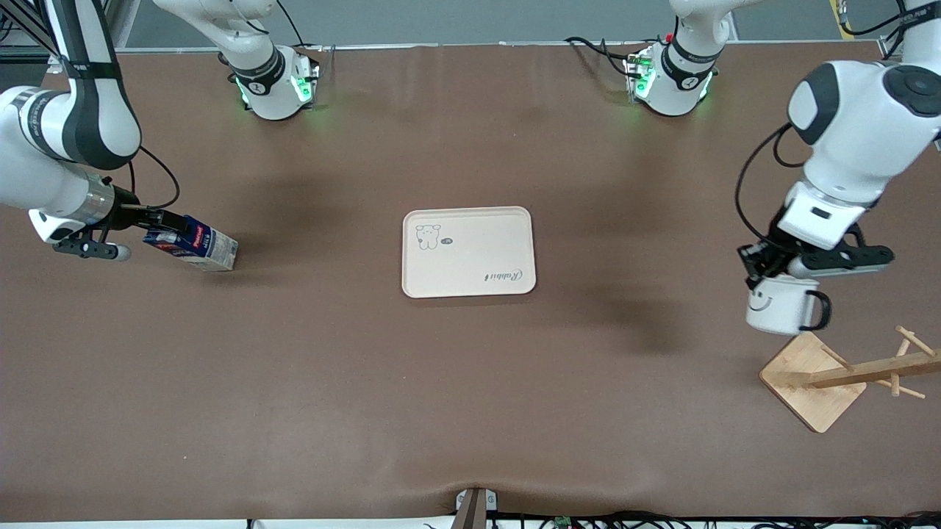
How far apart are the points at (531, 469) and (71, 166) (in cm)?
94.2
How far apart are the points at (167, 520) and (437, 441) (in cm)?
55.0
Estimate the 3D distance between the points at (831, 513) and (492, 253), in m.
0.841
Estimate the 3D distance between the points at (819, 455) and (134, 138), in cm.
134.1
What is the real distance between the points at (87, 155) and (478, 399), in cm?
78.3
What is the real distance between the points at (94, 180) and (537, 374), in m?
0.866
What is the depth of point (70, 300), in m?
1.121
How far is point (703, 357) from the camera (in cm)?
104.4
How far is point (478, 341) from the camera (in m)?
1.066
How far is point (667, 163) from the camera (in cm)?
121.2
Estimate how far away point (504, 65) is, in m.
1.321
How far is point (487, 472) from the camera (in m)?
0.958
